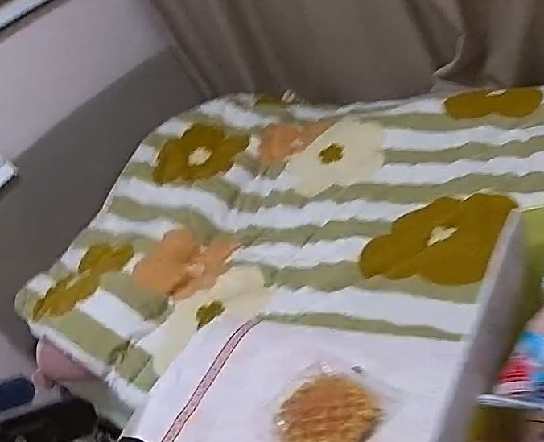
Which one's further back, the point at (3, 383) or the point at (283, 349)?
The point at (283, 349)

Please verify whether the lens is less than 10 centimeters from the point at (533, 324). (yes/no)
No

Verify: the point at (214, 140) has smaller depth from the camera than the point at (328, 192). (yes/no)
No

The point at (3, 383) to the point at (328, 192), how far?
Approximately 95.0 centimeters

How far away from the viewer does the point at (330, 301) sit?
Approximately 81.6 centimeters

